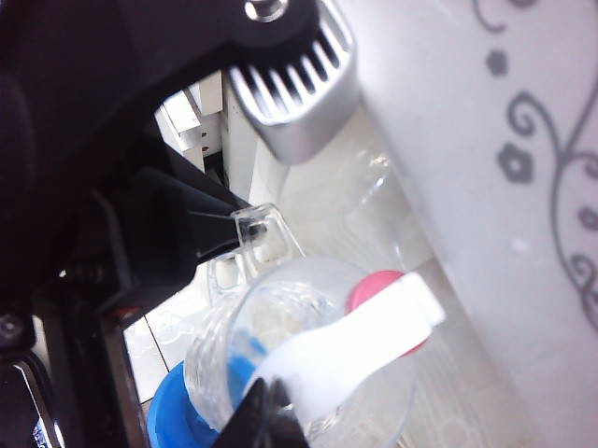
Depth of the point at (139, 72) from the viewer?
6.7 cm
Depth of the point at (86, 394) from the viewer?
9.5 cm
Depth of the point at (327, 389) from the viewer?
9.0 cm
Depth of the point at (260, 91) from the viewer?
7.2 cm
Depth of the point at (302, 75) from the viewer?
7.2 cm
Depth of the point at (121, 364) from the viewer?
10.2 cm
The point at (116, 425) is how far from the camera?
9.4 cm
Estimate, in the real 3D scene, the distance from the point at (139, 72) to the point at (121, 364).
7.0 cm
